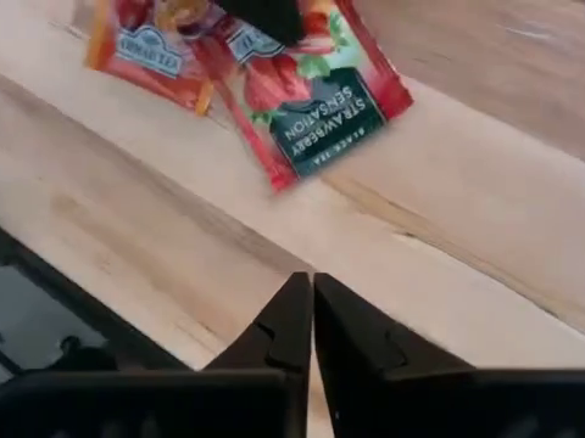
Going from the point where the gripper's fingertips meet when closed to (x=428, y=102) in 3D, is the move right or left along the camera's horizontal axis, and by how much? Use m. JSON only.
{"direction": "right", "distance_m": 0.043}

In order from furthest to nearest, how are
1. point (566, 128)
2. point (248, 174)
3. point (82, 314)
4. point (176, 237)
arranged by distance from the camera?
point (82, 314) → point (176, 237) → point (248, 174) → point (566, 128)

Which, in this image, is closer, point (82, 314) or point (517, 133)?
point (517, 133)

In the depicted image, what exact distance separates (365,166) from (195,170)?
0.08m

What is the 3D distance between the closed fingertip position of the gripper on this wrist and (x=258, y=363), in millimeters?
52

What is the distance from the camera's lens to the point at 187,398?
0.113 ft

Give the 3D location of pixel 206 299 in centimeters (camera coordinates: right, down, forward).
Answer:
(-4.5, 4.3, 20.6)

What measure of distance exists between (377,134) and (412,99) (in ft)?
0.06

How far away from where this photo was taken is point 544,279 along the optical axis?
5.87 inches

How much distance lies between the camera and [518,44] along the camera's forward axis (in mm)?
133

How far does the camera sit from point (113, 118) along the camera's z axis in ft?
0.65

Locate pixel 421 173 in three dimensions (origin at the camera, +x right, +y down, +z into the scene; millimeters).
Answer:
(49, -18, 154)

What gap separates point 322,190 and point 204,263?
74 millimetres

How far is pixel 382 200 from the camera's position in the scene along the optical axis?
16.2 centimetres

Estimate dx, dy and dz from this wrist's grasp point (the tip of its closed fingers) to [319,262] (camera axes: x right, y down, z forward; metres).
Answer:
(0.005, 0.001, 0.069)

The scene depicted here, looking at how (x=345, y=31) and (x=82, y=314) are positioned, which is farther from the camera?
(x=82, y=314)

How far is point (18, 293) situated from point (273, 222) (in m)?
0.20

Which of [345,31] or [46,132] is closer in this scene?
[345,31]

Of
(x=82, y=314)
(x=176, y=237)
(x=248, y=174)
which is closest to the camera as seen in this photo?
(x=248, y=174)

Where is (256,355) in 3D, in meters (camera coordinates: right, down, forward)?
(-0.006, 0.021, 0.061)

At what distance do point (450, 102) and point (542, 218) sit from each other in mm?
53

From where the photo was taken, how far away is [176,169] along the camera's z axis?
0.19 meters

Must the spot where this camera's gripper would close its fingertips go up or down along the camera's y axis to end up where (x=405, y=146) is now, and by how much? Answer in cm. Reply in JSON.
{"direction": "up", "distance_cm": 4.7}

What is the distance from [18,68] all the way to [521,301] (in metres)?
0.27

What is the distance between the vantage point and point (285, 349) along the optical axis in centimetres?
6.3

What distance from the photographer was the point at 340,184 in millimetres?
166

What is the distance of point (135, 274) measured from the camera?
8.63 inches
